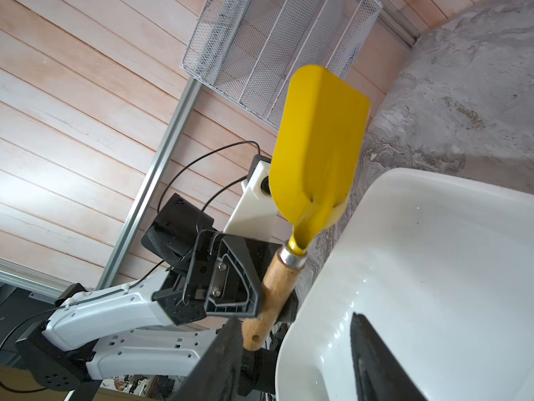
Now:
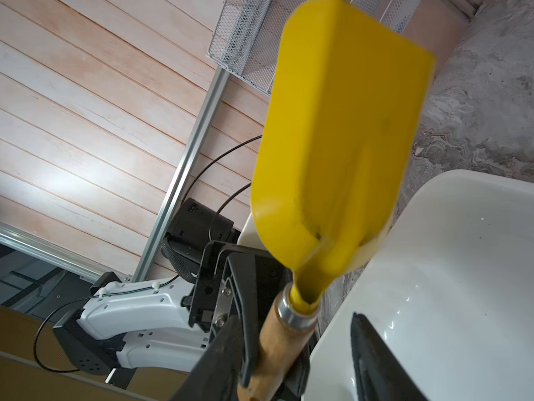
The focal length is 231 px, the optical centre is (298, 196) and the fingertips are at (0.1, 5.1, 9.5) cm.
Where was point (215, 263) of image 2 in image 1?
[210, 245]
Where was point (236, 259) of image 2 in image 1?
[230, 240]
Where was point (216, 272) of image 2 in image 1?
[212, 253]
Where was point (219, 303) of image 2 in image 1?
[215, 277]
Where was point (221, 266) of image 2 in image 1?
[216, 247]
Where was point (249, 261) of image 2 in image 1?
[241, 241]
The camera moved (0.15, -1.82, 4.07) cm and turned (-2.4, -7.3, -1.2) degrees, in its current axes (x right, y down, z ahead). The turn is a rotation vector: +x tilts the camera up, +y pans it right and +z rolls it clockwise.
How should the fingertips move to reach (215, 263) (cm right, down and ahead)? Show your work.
Same point in image 1: (210, 245)
Lens distortion: small
Corrected for the turn = (210, 245) rotated by (2.4, 7.3, 1.2) degrees = (242, 232)
Parallax in y = 232 - 263 = -31 px
Pixels from centre = 232 - 196 = 36 px
Depth = (focal length * move down - pixels from centre * move ahead) / parallax = (231 * (-1.82) - 36 * 4.07) / (-31) = (-420.42 - 146.52) / (-31) = -566.94 / (-31) = 18.3 cm
Right of the camera ~ -6.6 cm
Down from the camera ~ 4.9 cm
Offset = (right, down, depth) - fingertips = (-6.6, 4.9, 18.3) - (0.1, 5.1, 9.5) = (-6.7, -0.2, 8.8) cm
Would the fingertips close on that exact spot? no
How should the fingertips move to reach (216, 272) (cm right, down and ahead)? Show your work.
Same point in image 1: (212, 253)
Lens distortion: small
Corrected for the turn = (212, 253) rotated by (2.4, 7.3, 1.2) degrees = (244, 239)
Parallax in y = 239 - 272 = -33 px
Pixels from centre = 239 - 196 = 43 px
Depth = (focal length * move down - pixels from centre * move ahead) / parallax = (231 * (-1.82) - 43 * 4.07) / (-33) = (-420.42 - 175.01) / (-33) = -595.43 / (-33) = 18.0 cm
Right of the camera ~ -6.4 cm
Down from the camera ~ 5.5 cm
Offset = (right, down, depth) - fingertips = (-6.4, 5.5, 18.0) - (0.1, 5.1, 9.5) = (-6.5, 0.4, 8.5) cm
Would the fingertips close on that exact spot? no
